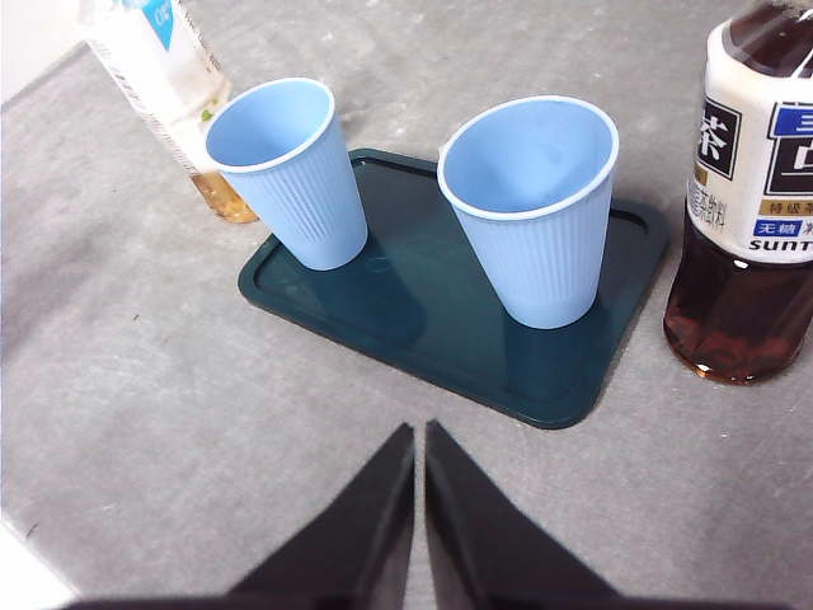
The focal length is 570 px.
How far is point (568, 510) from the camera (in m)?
0.276
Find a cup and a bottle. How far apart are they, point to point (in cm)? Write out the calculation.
Cup: pixel (526, 168), depth ≈ 31.7 cm
Bottle: pixel (147, 43), depth ≈ 34.1 cm
Offset across the image ≈ 23.3 cm
Depth offset = 34.1 − 31.7 = 2.4 cm
Straight-line distance = √(offset across the image² + depth offset²) = √(23.3² + 2.4²) = 23.4 cm
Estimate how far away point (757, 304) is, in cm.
23.7
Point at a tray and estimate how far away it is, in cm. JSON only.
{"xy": [413, 304], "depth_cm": 36.9}
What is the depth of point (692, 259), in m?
0.246
